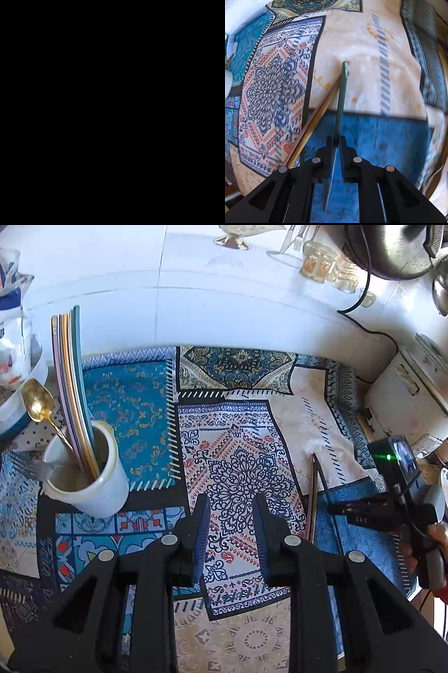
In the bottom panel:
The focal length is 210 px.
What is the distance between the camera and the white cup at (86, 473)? Roughly 20.6 cm from the viewpoint.
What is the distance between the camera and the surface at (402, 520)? Roughly 15.6 cm from the viewpoint.
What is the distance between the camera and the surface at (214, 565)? Roughly 23.4 cm from the viewpoint.
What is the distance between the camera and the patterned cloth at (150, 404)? Roughly 34.1 cm from the viewpoint.
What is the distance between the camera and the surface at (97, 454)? Roughly 20.7 cm from the viewpoint.
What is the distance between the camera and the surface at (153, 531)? Roughly 24.0 cm from the viewpoint.
